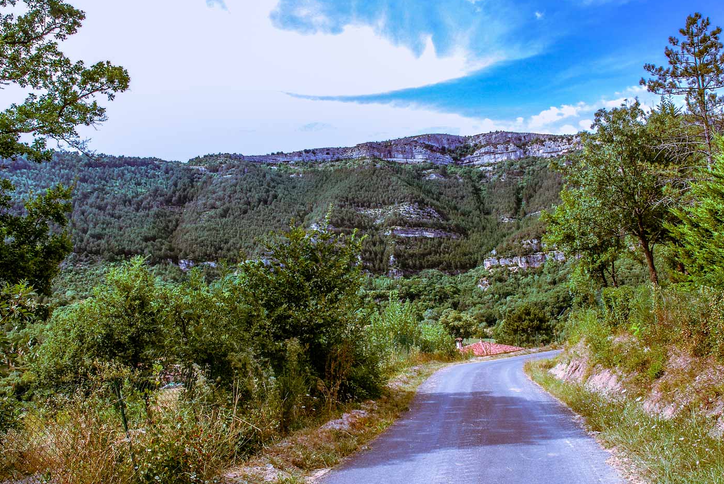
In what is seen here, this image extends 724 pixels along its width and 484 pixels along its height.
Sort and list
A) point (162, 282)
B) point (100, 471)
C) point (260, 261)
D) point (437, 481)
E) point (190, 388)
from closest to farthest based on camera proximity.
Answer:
point (100, 471)
point (437, 481)
point (190, 388)
point (260, 261)
point (162, 282)

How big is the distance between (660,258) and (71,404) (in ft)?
74.4

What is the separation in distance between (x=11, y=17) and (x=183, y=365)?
8.54 meters

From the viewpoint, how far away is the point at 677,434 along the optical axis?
5.63 metres

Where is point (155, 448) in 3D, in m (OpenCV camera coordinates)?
(-2.35, 2.37, 5.00)

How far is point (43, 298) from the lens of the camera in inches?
516

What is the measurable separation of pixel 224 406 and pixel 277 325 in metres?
3.33

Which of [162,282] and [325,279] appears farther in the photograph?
[162,282]

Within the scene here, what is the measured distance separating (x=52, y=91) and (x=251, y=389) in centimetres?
845

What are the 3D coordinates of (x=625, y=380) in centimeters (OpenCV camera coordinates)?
(618, 326, 1005)

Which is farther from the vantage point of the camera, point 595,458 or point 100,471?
point 595,458

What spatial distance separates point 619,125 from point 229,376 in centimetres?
1562

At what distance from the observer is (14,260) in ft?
30.7

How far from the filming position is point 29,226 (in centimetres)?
1041

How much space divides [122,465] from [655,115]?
19.1 m

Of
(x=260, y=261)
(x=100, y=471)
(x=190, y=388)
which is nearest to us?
(x=100, y=471)

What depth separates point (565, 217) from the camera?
1926 cm

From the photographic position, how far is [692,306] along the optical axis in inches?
344

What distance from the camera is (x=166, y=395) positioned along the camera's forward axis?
273 inches

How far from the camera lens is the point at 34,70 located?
10.3m

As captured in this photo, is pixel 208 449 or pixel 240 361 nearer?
pixel 208 449

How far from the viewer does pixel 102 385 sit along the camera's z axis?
5.19m

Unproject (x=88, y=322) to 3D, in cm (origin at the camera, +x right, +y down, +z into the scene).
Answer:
(-771, 230, 1253)
